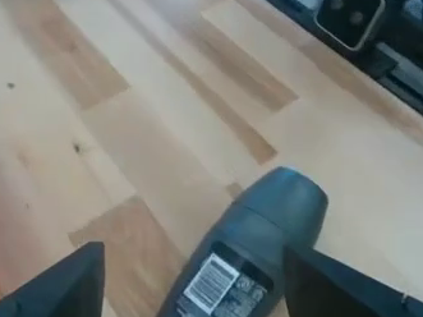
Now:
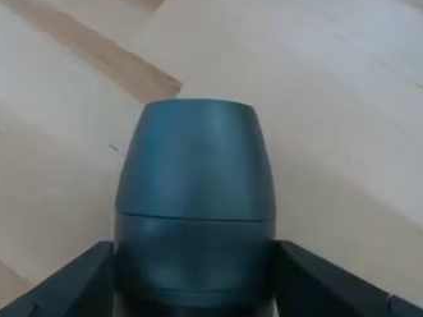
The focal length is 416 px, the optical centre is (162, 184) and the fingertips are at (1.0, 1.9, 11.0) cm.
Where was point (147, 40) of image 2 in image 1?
[266, 126]
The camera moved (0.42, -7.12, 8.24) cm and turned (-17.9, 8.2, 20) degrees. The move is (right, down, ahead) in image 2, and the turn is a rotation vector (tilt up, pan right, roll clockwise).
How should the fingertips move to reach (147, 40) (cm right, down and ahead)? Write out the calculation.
Match in image 1: (266, 126)
Lens distortion: small
Corrected for the turn = (266, 126) rotated by (17.9, -8.2, -20) degrees = (161, -38)
Shift in y = -38 - 40 = -78 px
Pixels from centre = -38 - 184 = -222 px
Depth = (focal length × move down - pixels from centre × move ahead) / shift = (416 × (-7.12) - (-222) × 8.24) / (-78) = (-2961.92 - (-1829.28)) / (-78) = -1132.64 / (-78) = 14.5 cm
Right of the camera = (x - centre x) × depth / focal length = (147 - 162) × 14.5 / 416 = -0.5 cm
Down from the camera = (y - centre y) × depth / focal length = (40 - 184) × 14.5 / 416 = -5.0 cm
Offset = (right, down, depth) - fingertips = (-0.5, -5.0, 14.5) - (1.0, 1.9, 11.0) = (-1.5, -6.9, 3.5) cm
Between the fingers? no
